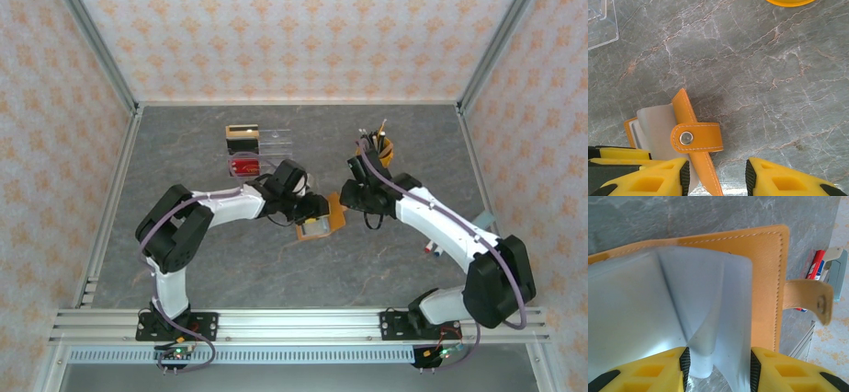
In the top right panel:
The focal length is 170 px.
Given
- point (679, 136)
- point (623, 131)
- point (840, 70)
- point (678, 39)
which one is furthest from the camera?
point (623, 131)

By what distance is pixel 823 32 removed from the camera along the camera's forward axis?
18.1 cm

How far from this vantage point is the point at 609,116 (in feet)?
0.83

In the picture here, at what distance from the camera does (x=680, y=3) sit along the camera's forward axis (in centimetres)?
22.4

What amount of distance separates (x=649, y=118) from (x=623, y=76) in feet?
0.41

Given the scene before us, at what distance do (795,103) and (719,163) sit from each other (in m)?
0.11

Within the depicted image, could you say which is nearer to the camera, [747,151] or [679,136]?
[679,136]

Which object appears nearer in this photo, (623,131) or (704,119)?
(704,119)

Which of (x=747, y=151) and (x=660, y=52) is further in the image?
(x=660, y=52)

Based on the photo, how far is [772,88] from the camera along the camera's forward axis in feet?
0.64

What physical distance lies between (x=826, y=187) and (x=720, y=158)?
0.519 ft

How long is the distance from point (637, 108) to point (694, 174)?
0.12 m

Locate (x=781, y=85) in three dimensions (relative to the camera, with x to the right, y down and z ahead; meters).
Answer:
(0.069, -0.013, 0.192)

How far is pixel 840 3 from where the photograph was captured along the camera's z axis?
17.7 centimetres

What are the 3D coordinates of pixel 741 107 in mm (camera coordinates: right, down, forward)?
(27, 11, 203)

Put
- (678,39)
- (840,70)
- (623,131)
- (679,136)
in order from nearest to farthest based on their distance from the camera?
(679,136)
(840,70)
(678,39)
(623,131)

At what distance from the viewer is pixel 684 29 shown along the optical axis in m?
0.22

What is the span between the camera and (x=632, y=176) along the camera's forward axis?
0.07m

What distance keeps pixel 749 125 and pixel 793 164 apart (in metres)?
0.06

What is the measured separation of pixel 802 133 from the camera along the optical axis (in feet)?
0.61

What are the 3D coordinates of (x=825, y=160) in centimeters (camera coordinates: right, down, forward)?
(11.2, 6.5, 18.0)

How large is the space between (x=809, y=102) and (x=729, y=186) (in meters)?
0.13

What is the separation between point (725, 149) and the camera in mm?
208
